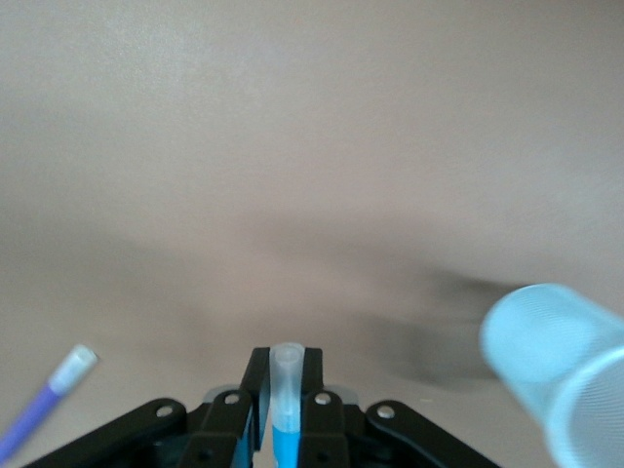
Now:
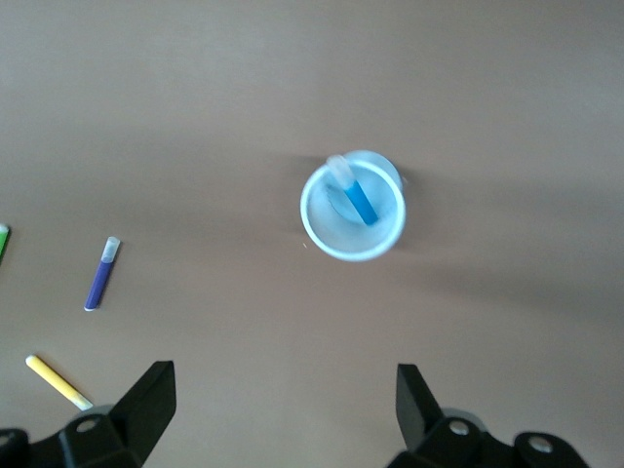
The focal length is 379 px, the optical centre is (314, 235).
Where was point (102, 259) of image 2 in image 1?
[53, 386]
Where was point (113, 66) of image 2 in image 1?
[174, 70]
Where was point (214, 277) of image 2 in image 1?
hidden
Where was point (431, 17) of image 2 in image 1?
out of view
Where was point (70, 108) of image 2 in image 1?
[61, 117]
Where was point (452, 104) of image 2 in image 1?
out of view
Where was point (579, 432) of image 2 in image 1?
out of view
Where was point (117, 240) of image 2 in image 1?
[90, 354]
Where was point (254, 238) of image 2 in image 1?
[348, 382]
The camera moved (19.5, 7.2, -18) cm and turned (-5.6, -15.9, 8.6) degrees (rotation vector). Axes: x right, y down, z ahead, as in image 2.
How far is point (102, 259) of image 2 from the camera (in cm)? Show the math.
Same point in image 1: (53, 386)
Lens distortion: small
Corrected for the turn = (53, 386) rotated by (5.6, 15.9, -8.6) degrees = (209, 353)
Shift in x = 209 - 102 = 107 px
Pixels from centre = 209 - 314 = -105 px
Depth = (focal length · move right - pixels from centre · move ahead) / shift = (379 · 19.5 - (-105) · (-18)) / 107 = (7390.5 - 1890) / 107 = 5500.5 / 107 = 51.4 cm
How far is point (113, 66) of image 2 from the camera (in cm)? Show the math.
Same point in image 1: (174, 70)
Lens distortion: small
Corrected for the turn = (174, 70) rotated by (5.6, 15.9, -8.6) degrees = (256, 52)
Shift in x = 256 - 113 = 143 px
Pixels from centre = 256 - 314 = -58 px
Depth = (focal length · move right - pixels from centre · move ahead) / shift = (379 · 19.5 - (-58) · (-18)) / 143 = (7390.5 - 1044) / 143 = 6346.5 / 143 = 44.4 cm
